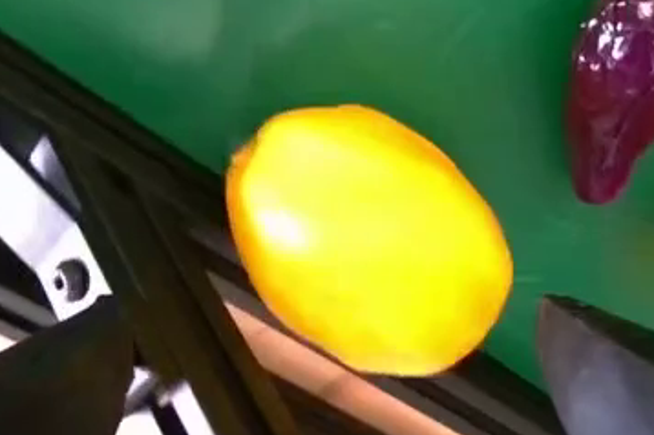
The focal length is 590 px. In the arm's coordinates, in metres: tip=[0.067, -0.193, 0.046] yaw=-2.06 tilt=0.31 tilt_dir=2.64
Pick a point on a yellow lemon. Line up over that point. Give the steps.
Yellow lemon: pixel (369, 236)
Spot straight below the gripper: (335, 275)
Offset right in the picture ≈ 0.007 m
Offset up in the picture ≈ 0.007 m
Picture right, in the arm's axes = (cos(yaw), sin(yaw)) = (cos(-2.06), sin(-2.06)) = (-0.470, -0.883)
Picture up, in the arm's axes = (-sin(yaw), cos(yaw)) = (0.883, -0.470)
Move = offset right × picture right + offset up × picture up = 0.007 × (-0.470, -0.883) + 0.007 × (0.883, -0.470) = (0.003, -0.009) m
Goal = tip + move = (0.067, -0.193) + (0.003, -0.009) = (0.070, -0.202) m
Length of the move = √(0.003² + (-0.009)²) = 0.009 m
Already lined up (within 0.02 m)? 0.009 < 0.02, so yes
